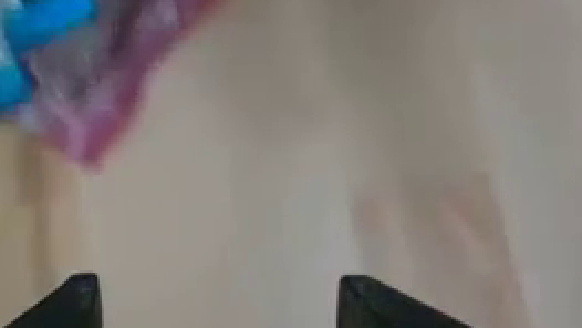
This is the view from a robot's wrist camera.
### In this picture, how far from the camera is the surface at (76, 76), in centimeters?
24.7

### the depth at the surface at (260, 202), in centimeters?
23.3

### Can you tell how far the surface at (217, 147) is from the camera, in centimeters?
23.9

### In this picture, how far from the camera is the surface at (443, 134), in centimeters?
23.8

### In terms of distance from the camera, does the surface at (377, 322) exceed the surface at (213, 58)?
nope

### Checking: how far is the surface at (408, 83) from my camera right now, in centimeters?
24.4

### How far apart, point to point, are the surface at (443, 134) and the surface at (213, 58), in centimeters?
8.0

